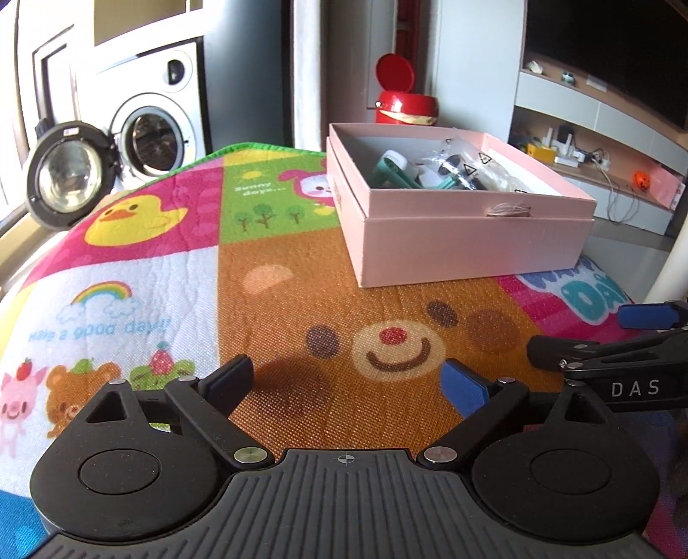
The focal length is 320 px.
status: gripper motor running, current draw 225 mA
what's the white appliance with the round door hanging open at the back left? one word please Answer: washer
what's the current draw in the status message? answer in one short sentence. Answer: the gripper motor is drawing 225 mA.
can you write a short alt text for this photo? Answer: a robot gripper faces a pink box sitting on a colourful cartoon-patterned mat, with a washing machine in the background.
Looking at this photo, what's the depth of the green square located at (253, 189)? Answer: Somewhere near 340 mm.
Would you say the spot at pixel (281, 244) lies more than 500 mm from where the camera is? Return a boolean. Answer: False
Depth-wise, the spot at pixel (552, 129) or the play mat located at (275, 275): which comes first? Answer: The play mat located at (275, 275).
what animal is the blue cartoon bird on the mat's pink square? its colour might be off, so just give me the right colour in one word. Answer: yellow
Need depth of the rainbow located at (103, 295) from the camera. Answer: Depth: 192 mm.
